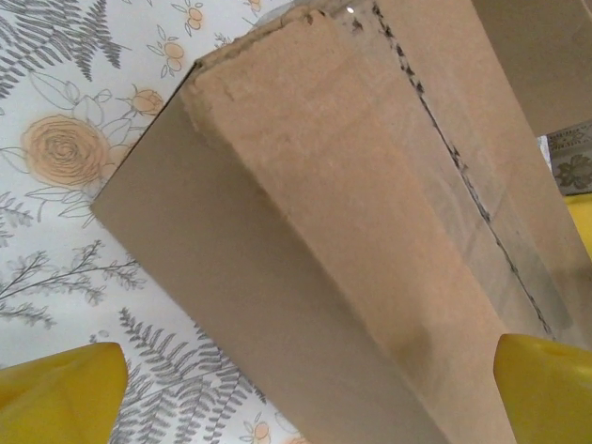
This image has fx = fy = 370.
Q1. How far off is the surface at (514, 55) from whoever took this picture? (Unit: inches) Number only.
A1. 12.1

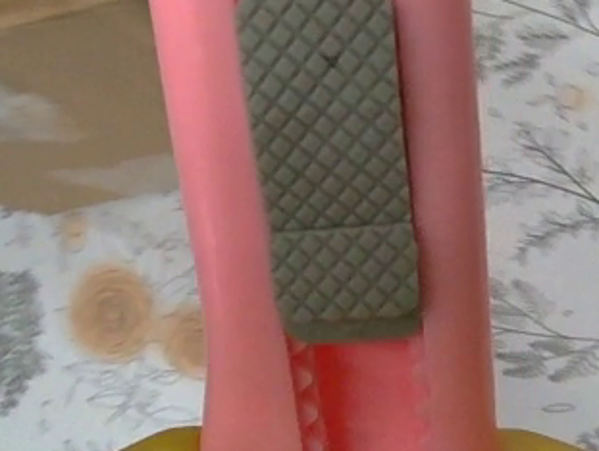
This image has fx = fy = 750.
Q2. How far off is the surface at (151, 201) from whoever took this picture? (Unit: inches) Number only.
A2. 12.7

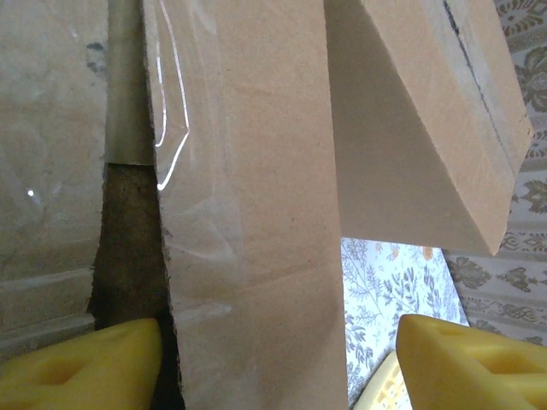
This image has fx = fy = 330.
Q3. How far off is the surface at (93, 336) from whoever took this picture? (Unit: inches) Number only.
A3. 3.1

